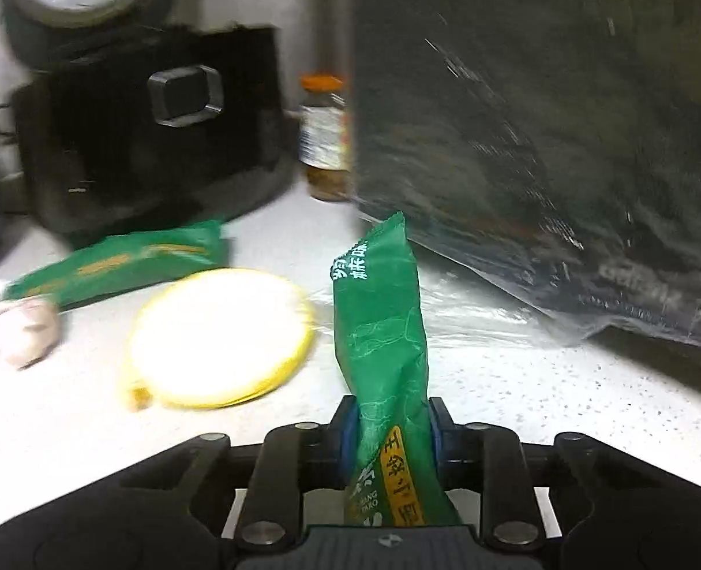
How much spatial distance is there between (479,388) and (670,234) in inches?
4.59

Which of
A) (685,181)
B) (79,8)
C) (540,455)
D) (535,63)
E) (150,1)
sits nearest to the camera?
(540,455)

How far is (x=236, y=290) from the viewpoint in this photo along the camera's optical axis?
255 mm

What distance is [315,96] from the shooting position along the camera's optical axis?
0.354 meters

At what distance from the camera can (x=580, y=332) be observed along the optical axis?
8.08 inches

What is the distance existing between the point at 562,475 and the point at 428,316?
17.8 centimetres

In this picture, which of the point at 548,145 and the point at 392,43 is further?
the point at 392,43

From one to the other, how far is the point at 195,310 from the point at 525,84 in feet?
0.691

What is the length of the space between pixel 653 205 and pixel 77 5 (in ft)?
2.053

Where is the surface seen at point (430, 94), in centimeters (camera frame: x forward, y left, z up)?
(21.1, -4.0, 10.2)

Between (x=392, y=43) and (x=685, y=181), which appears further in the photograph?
(x=392, y=43)

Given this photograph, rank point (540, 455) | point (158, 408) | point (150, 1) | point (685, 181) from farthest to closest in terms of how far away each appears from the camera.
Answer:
point (150, 1), point (158, 408), point (685, 181), point (540, 455)

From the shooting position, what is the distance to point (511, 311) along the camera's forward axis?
0.244 meters

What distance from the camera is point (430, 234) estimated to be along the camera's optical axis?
256mm

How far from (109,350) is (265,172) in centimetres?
20.4

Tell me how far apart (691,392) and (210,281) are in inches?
11.49

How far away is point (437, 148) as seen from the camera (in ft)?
0.735

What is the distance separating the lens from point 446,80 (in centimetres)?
20.0

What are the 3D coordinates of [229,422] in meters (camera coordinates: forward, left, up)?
(0.192, 0.058, -0.064)

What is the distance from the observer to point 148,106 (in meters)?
0.264

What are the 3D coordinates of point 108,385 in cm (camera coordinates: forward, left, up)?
(21.5, 14.0, -5.5)

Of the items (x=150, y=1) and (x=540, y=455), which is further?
(x=150, y=1)

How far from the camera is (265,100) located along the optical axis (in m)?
0.336
